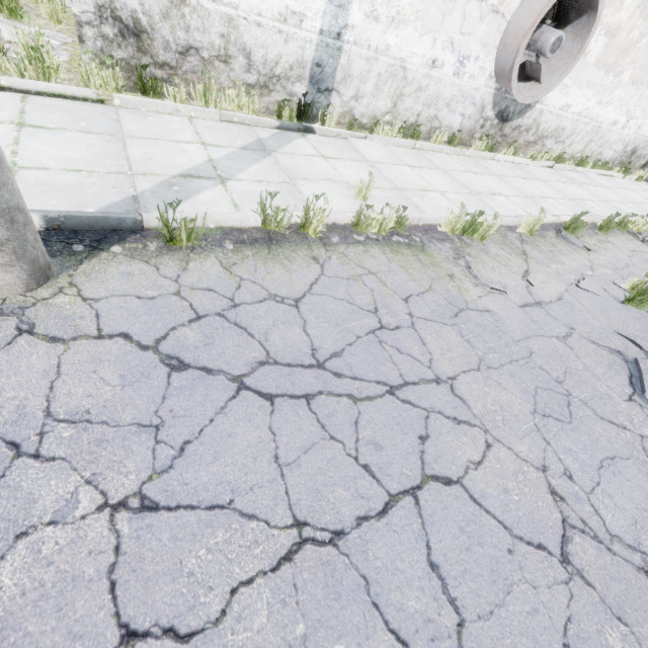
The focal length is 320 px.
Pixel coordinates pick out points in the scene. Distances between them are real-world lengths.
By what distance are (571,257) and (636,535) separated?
4.72 meters

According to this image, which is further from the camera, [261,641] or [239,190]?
[239,190]

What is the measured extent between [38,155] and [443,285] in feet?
15.2

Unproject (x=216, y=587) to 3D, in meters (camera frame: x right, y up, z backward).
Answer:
(-0.50, -1.23, -1.51)

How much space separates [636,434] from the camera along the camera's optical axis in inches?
119

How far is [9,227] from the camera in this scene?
77.9 inches

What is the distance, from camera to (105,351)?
2.14 m

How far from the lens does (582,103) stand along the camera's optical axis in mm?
9906

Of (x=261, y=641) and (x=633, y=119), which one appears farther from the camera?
(x=633, y=119)

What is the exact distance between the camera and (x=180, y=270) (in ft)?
9.29

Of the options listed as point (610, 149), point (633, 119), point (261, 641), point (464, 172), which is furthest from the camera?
point (610, 149)

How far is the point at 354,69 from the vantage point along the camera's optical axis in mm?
6387

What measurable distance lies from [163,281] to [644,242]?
400 inches

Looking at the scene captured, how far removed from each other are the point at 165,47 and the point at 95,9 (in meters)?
0.88

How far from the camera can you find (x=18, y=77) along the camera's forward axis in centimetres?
448

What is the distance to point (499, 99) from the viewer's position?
27.7 ft

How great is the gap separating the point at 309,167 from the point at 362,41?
3.20 meters

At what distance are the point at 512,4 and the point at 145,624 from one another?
1071 centimetres

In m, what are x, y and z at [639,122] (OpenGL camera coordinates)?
(11.61, 7.43, -11.92)

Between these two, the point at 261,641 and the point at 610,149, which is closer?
the point at 261,641

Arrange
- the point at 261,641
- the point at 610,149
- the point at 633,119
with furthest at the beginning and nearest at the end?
1. the point at 610,149
2. the point at 633,119
3. the point at 261,641

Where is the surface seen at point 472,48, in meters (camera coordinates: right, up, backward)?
(3.25, 6.04, -7.10)

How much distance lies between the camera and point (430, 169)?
6816 millimetres
